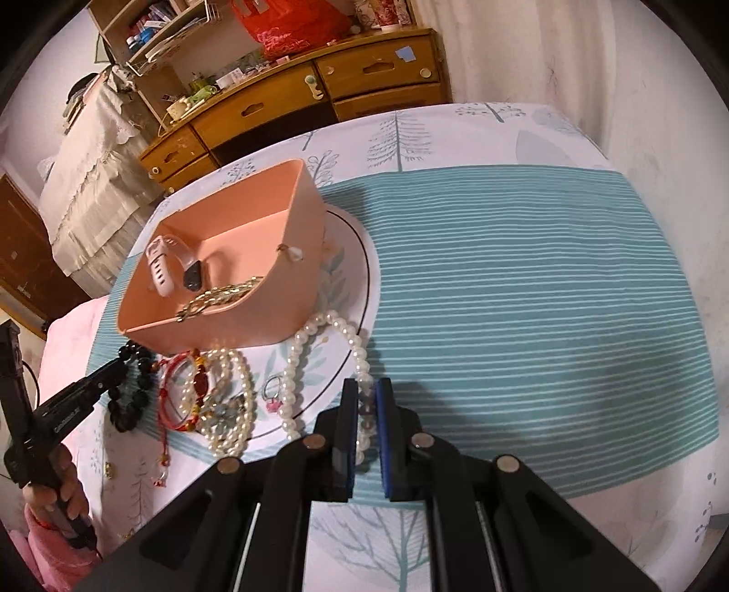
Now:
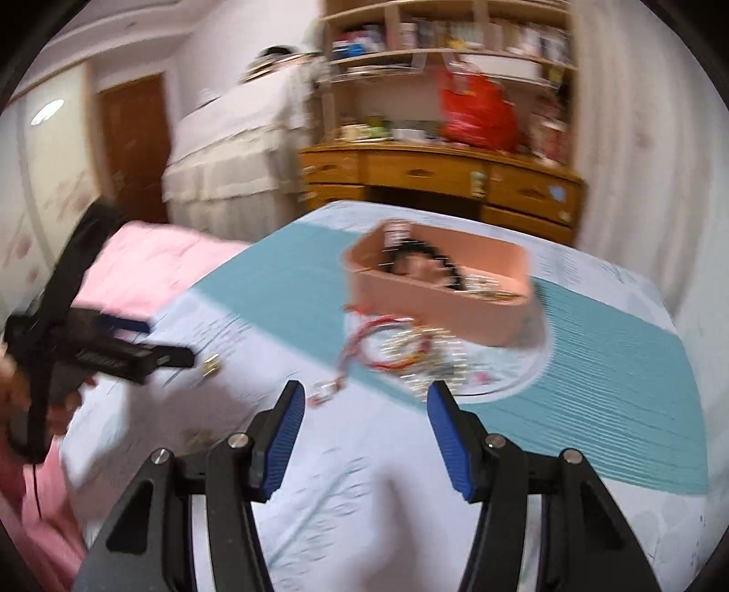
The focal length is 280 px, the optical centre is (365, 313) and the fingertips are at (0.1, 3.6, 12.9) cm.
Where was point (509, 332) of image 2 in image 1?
[294, 310]
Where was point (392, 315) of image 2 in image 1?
[179, 353]
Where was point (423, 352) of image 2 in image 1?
[202, 398]
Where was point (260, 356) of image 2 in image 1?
[125, 449]
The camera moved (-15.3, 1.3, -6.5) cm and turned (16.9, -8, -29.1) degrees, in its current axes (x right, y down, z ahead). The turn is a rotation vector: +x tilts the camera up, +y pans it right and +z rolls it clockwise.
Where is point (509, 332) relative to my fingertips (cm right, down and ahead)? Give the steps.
In image 1: (294, 310)
Lens distortion: too large to triangulate
Estimated depth ≈ 21.2 cm
Right of the camera ≈ 12.0 cm
Down from the camera ≈ 1.5 cm
From the fingertips = (right, down, depth) - fingertips = (12.0, 1.5, 21.2) - (0.1, 3.6, 12.9) = (11.9, -2.1, 8.3) cm
Between the fingers? no
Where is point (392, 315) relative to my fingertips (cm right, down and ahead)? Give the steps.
In image 1: (179, 353)
Lens distortion: too large to triangulate
Estimated depth ≈ 25.7 cm
Right of the camera = (x - centre x) * depth / focal length = (392 - 365) * 25.7 / 280 = 2.5 cm
Down from the camera = (y - centre y) * depth / focal length = (315 - 313) * 25.7 / 280 = 0.2 cm
From the fingertips = (right, down, depth) - fingertips = (2.5, 0.2, 25.7) - (0.1, 3.6, 12.9) = (2.4, -3.4, 12.8) cm
Between the fingers? no
